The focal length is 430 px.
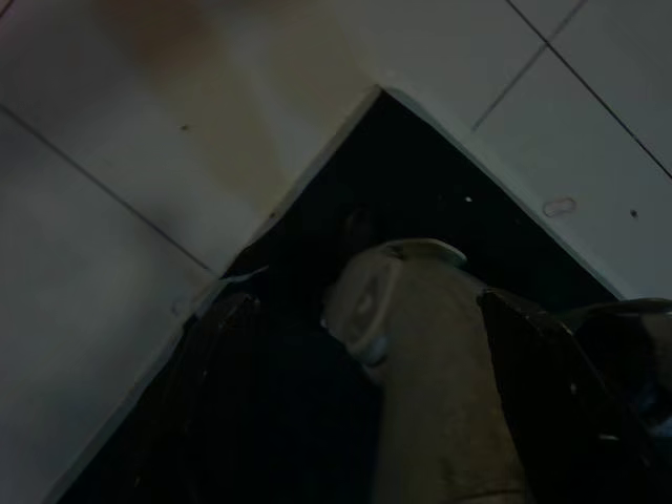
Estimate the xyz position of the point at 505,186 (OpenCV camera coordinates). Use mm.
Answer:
(230, -91, 595)

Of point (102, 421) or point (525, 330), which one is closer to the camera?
point (525, 330)

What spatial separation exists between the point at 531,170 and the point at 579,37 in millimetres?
201

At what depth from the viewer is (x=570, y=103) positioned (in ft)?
1.99

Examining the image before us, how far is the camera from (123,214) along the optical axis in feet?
1.83

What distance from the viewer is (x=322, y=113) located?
0.57m

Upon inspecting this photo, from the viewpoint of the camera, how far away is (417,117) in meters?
0.59

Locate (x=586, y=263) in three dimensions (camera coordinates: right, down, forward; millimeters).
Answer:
(359, 16, 624)

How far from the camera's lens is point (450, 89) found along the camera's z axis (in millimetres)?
582

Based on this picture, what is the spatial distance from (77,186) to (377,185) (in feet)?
1.28

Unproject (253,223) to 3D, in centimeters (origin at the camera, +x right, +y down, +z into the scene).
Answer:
(-11.3, -3.8, 56.8)

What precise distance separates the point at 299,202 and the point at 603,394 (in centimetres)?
52.3

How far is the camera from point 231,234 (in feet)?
1.86

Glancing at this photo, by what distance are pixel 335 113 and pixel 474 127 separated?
19.0 cm

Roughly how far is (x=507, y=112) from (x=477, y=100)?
0.05m

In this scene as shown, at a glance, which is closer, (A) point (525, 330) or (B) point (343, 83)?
(A) point (525, 330)

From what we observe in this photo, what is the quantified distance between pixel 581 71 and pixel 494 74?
130 millimetres

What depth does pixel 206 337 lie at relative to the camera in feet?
0.27

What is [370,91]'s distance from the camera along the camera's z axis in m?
0.57

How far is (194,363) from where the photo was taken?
7.7 centimetres
